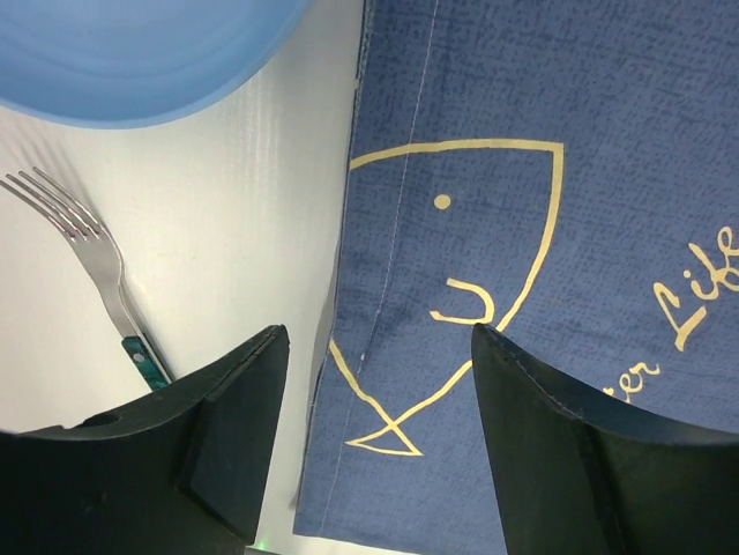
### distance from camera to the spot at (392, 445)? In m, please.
0.282 m

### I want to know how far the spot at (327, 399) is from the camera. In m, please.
0.256 m

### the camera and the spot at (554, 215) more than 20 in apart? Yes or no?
no

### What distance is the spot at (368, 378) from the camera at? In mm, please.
243 mm

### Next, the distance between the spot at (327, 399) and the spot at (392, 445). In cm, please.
5.9 cm

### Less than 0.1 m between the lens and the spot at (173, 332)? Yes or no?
no

